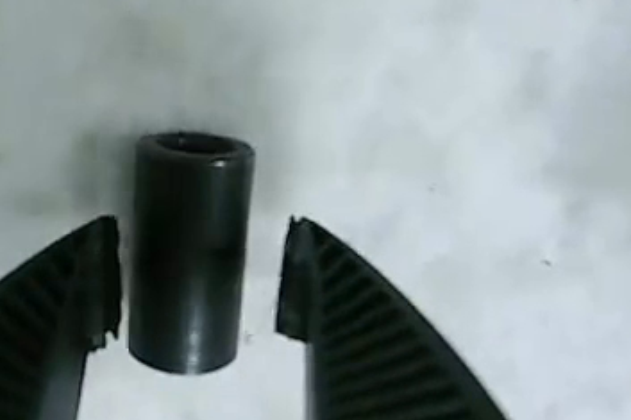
What's the actual width across the black sleeve near 193,254?
1.7 cm
Could you tell me how long the black sleeve near 193,254 is in the real world?
Options: 1.7 cm | 3.6 cm | 7.7 cm | 16.3 cm
3.6 cm
